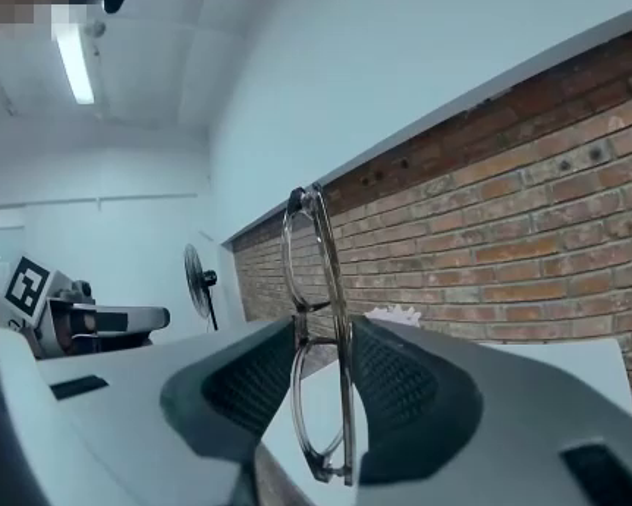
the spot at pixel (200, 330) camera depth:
2.60m
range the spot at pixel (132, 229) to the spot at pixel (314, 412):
2.85m
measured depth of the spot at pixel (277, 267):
1.69m
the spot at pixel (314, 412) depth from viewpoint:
0.52m
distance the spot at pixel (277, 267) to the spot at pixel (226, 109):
1.69m
